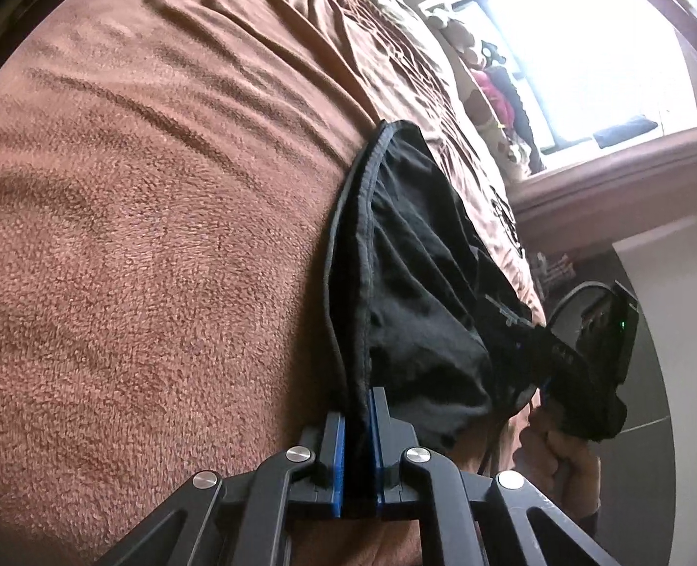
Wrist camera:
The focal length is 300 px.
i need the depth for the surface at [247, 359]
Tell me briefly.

Somewhere near 91 mm.

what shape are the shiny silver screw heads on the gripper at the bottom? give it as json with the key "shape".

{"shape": "round"}

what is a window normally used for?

a window is normally used to let in daylight and fresh air.

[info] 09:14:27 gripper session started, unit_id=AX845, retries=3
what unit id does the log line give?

the unit id in the log line is AX845.

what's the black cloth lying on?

the black cloth is lying on a brown fuzzy blanket.

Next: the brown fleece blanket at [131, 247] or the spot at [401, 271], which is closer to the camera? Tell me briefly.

That would be the brown fleece blanket.

